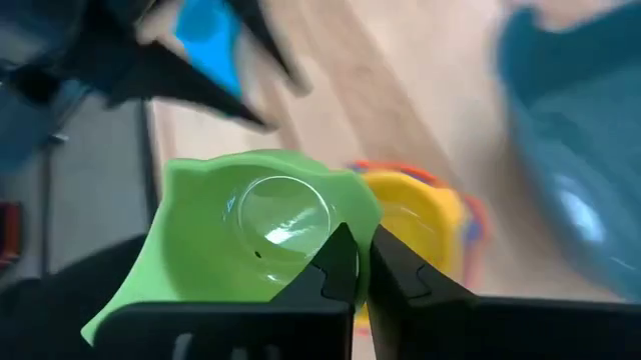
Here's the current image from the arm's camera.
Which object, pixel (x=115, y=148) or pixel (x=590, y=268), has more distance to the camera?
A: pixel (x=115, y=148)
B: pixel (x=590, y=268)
A

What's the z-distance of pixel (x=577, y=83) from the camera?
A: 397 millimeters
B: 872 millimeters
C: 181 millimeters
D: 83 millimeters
C

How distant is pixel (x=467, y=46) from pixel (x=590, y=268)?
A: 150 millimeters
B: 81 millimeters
A

